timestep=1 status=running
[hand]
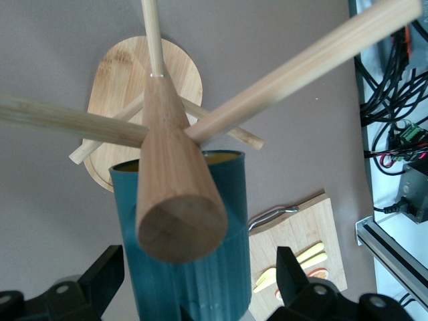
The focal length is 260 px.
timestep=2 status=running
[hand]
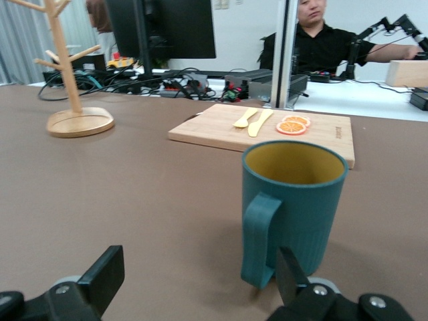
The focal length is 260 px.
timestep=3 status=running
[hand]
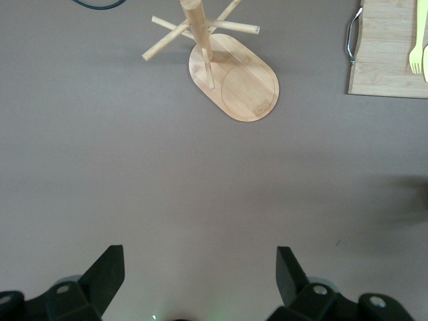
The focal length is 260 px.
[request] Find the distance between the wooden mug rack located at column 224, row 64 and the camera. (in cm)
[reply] 56.6cm
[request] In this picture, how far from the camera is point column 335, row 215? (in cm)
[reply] 62.8cm
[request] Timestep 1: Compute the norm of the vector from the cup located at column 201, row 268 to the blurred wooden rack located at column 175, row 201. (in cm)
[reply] 6.0cm
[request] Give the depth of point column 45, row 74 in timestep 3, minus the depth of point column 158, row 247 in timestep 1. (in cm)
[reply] 52.2cm
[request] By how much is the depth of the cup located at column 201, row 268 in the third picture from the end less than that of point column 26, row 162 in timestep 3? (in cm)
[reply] 51.5cm
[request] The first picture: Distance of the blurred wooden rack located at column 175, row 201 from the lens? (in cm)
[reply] 6.4cm
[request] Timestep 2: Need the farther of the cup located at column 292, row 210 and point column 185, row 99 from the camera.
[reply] point column 185, row 99
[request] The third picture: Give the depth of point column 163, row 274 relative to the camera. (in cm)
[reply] 66.8cm
